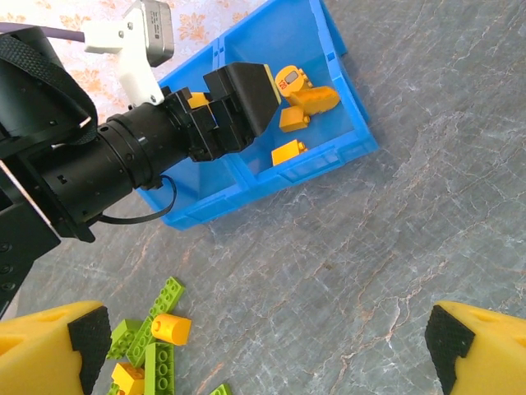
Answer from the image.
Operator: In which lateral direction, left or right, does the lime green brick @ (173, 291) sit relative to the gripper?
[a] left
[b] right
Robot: a
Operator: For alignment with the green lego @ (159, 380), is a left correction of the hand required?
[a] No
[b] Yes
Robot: b
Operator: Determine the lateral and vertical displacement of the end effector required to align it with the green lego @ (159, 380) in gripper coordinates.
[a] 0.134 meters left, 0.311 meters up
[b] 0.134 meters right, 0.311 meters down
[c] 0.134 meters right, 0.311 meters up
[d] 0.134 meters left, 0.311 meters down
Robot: d
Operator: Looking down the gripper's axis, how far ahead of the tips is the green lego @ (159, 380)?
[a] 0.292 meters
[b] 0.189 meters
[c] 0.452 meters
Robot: b
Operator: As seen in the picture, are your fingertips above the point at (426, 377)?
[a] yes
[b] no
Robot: a
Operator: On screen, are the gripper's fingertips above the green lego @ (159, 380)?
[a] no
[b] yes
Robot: b
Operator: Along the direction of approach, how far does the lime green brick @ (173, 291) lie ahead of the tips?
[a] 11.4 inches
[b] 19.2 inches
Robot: a
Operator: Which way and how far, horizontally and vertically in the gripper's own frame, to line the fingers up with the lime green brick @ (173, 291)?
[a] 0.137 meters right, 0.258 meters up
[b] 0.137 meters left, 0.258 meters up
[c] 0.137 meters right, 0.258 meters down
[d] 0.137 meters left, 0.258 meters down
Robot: d
